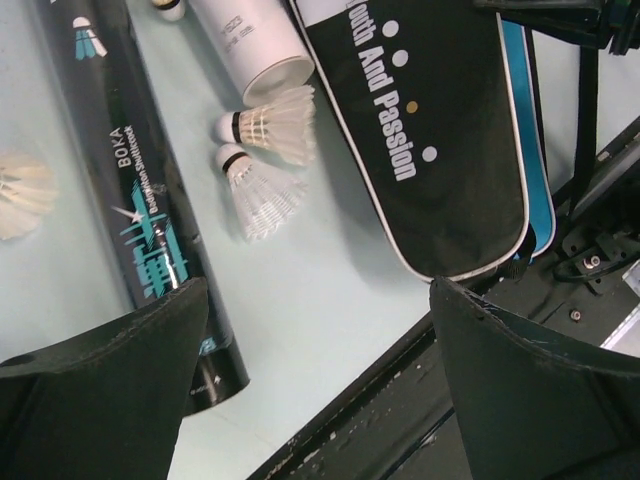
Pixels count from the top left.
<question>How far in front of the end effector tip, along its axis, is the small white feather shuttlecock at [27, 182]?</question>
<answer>~16 centimeters</answer>
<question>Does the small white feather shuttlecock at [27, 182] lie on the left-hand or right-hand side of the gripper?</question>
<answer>Left</answer>
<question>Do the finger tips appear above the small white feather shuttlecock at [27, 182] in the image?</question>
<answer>No</answer>
